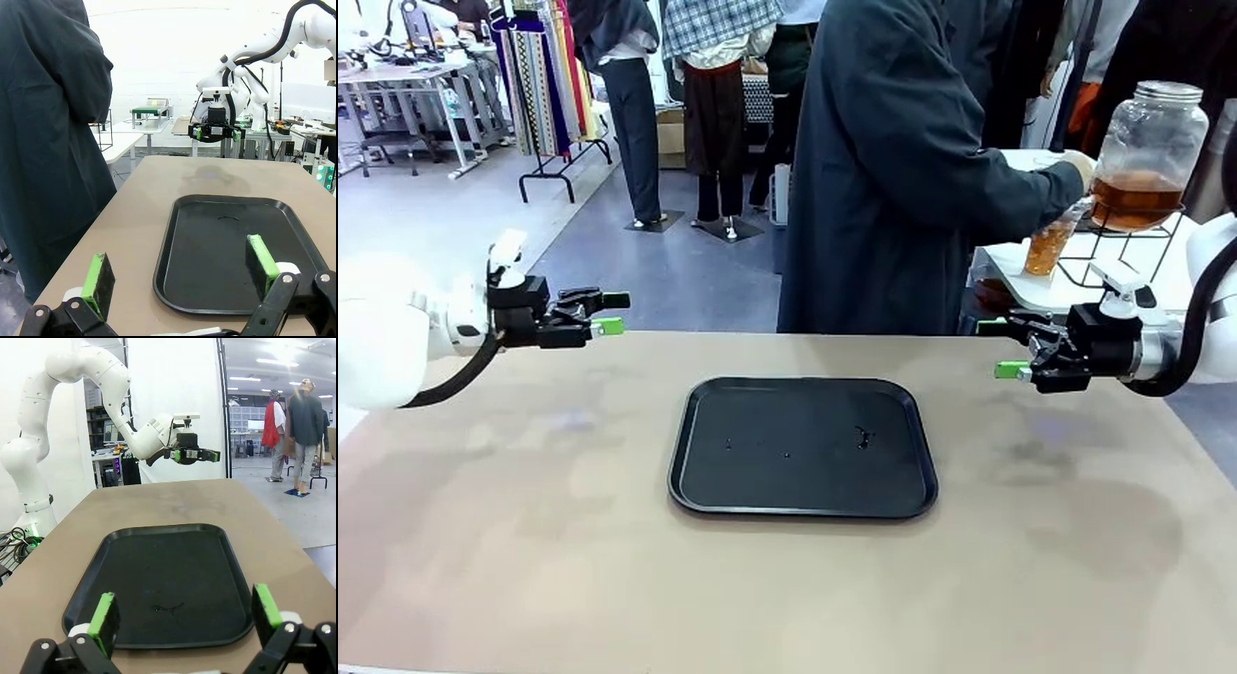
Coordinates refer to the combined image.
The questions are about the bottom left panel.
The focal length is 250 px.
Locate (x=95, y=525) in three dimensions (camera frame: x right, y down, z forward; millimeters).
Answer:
(-192, 50, 644)

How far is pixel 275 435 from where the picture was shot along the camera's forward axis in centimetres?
389.0

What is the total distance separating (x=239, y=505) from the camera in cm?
70.2

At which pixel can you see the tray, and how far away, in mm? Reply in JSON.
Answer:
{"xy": [165, 570], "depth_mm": 428}

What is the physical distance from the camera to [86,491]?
1.870 meters

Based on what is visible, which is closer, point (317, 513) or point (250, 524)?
point (250, 524)

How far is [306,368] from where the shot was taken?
460.8cm

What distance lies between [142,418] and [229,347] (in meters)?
3.051

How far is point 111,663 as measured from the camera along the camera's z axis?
0.073 meters

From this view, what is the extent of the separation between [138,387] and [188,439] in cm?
174.0

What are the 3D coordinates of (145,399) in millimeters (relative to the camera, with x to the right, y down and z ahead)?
(-199, -975, 2141)

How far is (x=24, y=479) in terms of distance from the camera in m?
0.733

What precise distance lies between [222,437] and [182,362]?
2.673 ft

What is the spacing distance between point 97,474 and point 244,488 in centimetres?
218.8

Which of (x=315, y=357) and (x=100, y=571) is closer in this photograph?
(x=100, y=571)

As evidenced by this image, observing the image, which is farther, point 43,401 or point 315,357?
point 315,357

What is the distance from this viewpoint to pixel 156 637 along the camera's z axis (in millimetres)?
286

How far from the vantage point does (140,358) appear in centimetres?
204.2
